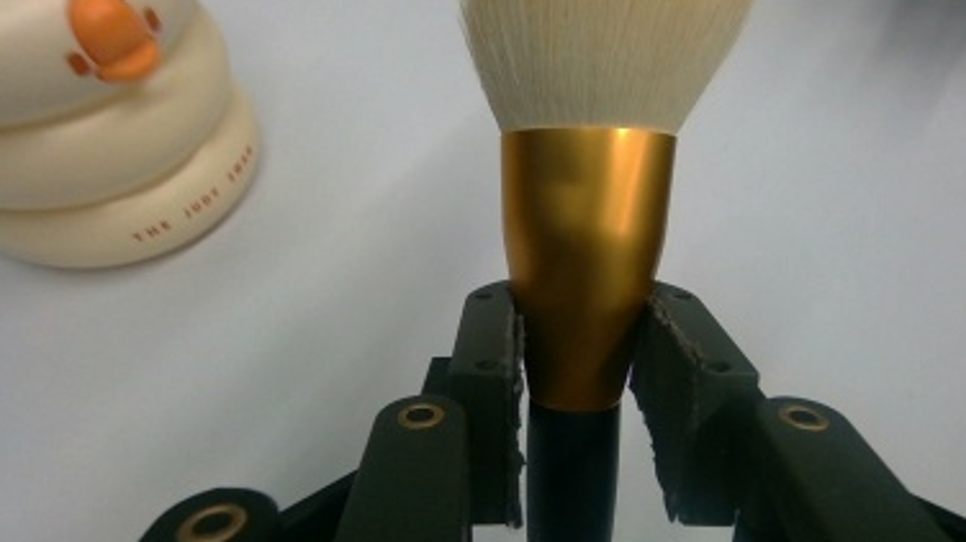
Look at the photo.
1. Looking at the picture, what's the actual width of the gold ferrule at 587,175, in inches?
1.0 in
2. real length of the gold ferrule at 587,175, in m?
0.045 m
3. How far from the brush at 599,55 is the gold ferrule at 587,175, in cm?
1.7 cm
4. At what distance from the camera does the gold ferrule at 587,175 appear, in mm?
85 mm
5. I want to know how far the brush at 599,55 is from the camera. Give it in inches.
3.1 in
